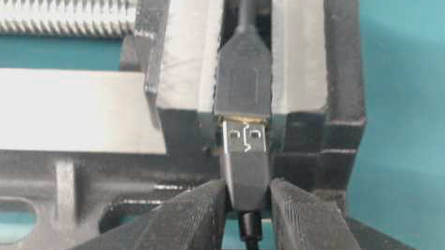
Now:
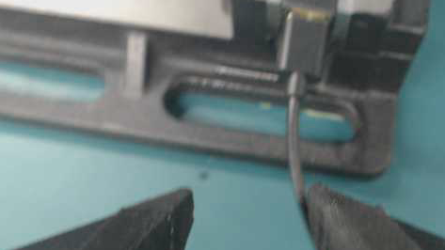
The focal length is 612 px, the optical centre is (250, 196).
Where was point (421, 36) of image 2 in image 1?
[361, 129]
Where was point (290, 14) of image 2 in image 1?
[224, 122]
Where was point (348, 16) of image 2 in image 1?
[284, 117]
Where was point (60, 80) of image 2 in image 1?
out of view
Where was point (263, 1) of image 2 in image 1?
[194, 111]
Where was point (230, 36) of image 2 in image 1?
[164, 151]
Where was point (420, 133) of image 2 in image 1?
[375, 227]
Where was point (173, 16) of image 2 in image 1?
[102, 138]
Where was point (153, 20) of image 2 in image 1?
[81, 145]
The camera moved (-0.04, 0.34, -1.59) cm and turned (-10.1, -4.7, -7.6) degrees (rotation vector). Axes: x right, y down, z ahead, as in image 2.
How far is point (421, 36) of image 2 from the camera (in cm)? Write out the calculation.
Same point in image 1: (361, 129)
Lens distortion: small
Corrected for the turn = (361, 129) rotated by (10.1, 4.7, 7.6) degrees = (434, 34)
Shift in x = 434 - 421 = 13 px
Pixels from centre = 434 - 250 = 184 px
Depth = (focal length * move right - pixels from centre * move ahead) / shift = (612 * (-0.04) - 184 * (-1.59)) / 13 = (-24.48 - (-292.56)) / 13 = 268.08 / 13 = 20.6 cm
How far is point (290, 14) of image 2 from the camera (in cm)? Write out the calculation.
Same point in image 1: (224, 122)
Lens distortion: small
Corrected for the turn = (224, 122) rotated by (10.1, 4.7, 7.6) degrees = (292, 10)
Shift in y = 10 - 14 = -4 px, too small to triangulate
Estimated depth ≈ 19.4 cm
